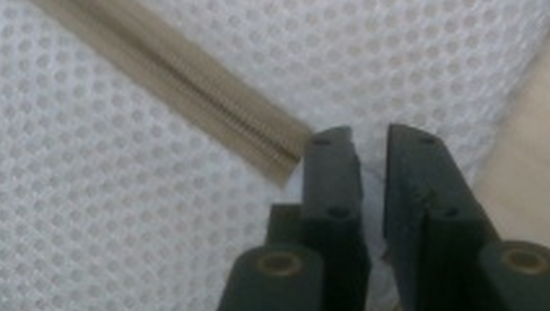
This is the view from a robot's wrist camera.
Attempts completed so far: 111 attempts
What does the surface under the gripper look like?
White, dimpled mesh-like material
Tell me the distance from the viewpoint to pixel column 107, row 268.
4.2 inches
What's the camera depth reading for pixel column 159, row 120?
4.0 inches
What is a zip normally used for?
Fastening and opening fabric edges
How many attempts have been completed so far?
So far, 111 attempts have been completed.
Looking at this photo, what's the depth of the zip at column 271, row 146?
3.9 inches
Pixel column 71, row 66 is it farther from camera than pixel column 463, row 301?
yes
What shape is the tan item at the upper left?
It is a long, straight, narrow strip.
